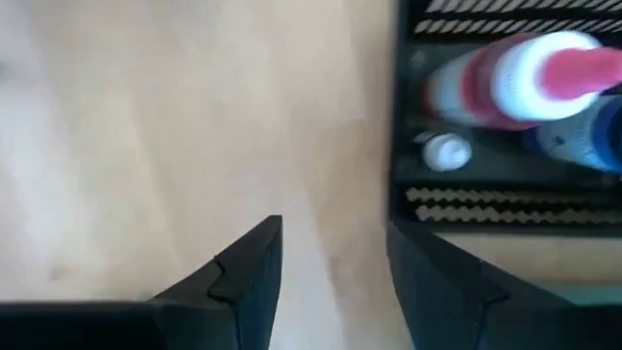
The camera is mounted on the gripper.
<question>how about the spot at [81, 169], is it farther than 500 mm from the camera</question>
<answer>No.</answer>
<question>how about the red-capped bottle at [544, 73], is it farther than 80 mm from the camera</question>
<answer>Yes.</answer>
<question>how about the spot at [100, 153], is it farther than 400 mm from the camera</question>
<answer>No.</answer>
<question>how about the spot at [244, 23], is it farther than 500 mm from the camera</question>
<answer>No.</answer>
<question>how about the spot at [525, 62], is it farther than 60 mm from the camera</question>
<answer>Yes.</answer>
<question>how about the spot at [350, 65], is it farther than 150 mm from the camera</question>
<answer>Yes.</answer>
